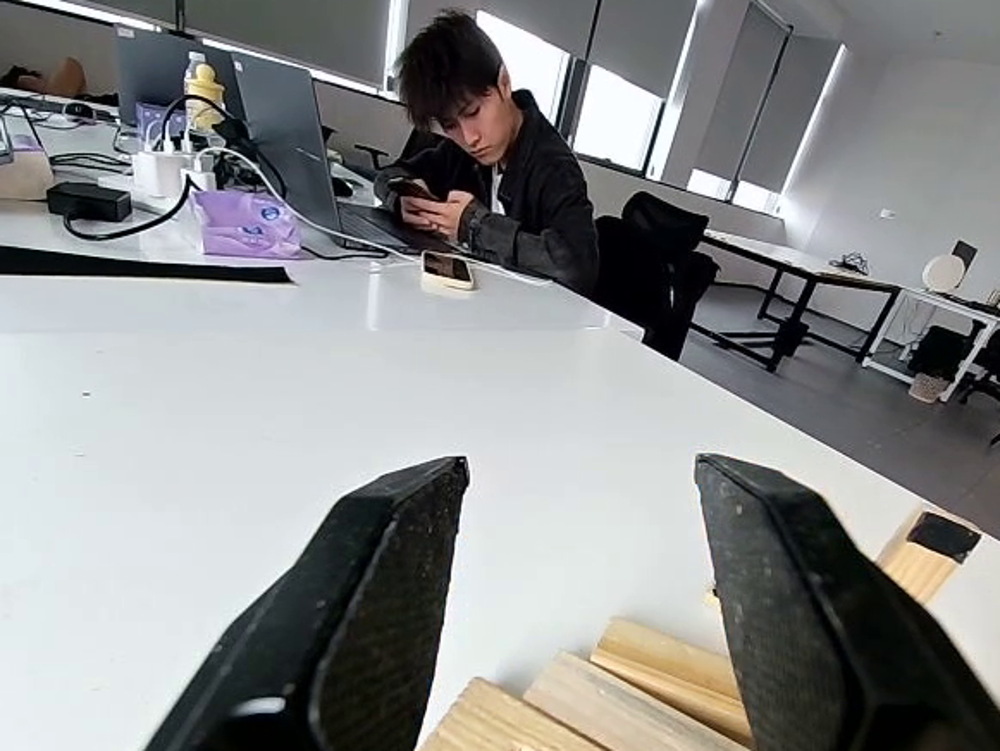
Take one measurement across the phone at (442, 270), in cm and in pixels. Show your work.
Physical span ~ 8.0 cm
Edge pixels: (424, 267), (471, 275)
Span in the image = sqrt((471 - 424)**2 + (275 - 267)**2) = 48 px
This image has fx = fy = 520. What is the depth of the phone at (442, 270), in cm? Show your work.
Depth = focal length * physical span / span in the image = 520 * 8.0 / 48 = 86.7 cm
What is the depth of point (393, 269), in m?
0.903
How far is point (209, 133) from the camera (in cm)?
88.1
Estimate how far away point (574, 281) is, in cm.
105.1
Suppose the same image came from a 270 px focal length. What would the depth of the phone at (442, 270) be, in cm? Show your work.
Depth = focal length * physical span / span in the image = 270 * 8.0 / 48 = 45.0 cm
